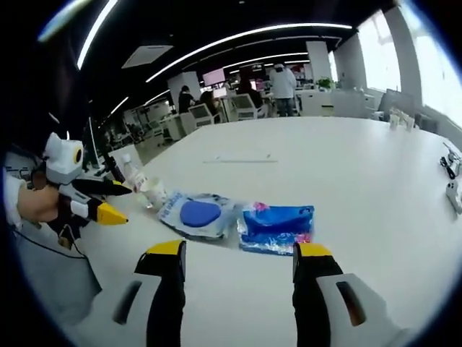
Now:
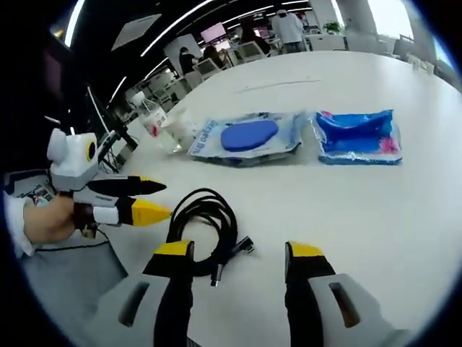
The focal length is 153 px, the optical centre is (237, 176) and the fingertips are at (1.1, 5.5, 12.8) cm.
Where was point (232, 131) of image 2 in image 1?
[189, 207]
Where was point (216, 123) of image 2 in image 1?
[181, 196]
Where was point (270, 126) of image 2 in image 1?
[215, 210]
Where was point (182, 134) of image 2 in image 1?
[154, 199]
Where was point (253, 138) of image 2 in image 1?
[200, 218]
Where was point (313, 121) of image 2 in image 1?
[242, 216]
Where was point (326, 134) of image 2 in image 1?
[248, 228]
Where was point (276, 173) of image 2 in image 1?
[208, 250]
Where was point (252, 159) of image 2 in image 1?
[194, 236]
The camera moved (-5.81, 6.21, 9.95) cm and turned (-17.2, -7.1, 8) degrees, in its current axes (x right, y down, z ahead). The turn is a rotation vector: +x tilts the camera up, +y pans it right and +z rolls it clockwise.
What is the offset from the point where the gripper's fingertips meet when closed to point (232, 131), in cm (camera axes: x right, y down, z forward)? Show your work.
Match in image 1: (189, 207)
Lens distortion: too large to triangulate
Depth ≈ 27.8 cm
Right of the camera ≈ -0.9 cm
Down from the camera ≈ -8.5 cm
Offset = (right, down, depth) − fingertips = (-0.9, -8.5, 27.8) − (1.1, 5.5, 12.8) = (-2.0, -14.0, 15.0) cm
Between the fingers? no
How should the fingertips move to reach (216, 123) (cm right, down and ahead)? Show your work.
Match in image 1: (181, 196)
Lens distortion: too large to triangulate
Depth ≈ 31.4 cm
Right of the camera ≈ -4.5 cm
Down from the camera ≈ -11.3 cm
Offset = (right, down, depth) − fingertips = (-4.5, -11.3, 31.4) − (1.1, 5.5, 12.8) = (-5.6, -16.8, 18.6) cm
Between the fingers? no
